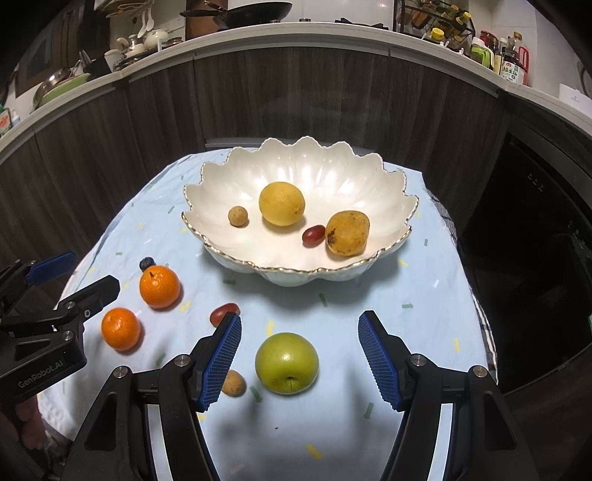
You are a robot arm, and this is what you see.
> What is the distance between the camera and the blue cloth located at <426, 296> in cm?
22.0 cm
> depth check: pixel <344, 364> vs the lemon located at <281, 204>, which is farther
The lemon located at <281, 204>
> Less than 50 cm from the camera: is that where the scalloped white bowl located at <400, 211> is?
Yes
> The mango located at <347, 232> and the green apple located at <287, 363>: which of them is farther from the lens?
The mango
> Which of pixel <409, 160> and pixel <282, 385> is the camera farther from?
Pixel <409, 160>
> Estimate the distance from the camera to pixel <140, 367>. In cm, please.
15.9 cm
> Check: pixel <390, 173> nearer than 70 cm to camera?
Yes
> Pixel <167, 198> is how far from the camera in cm?
34.0 cm
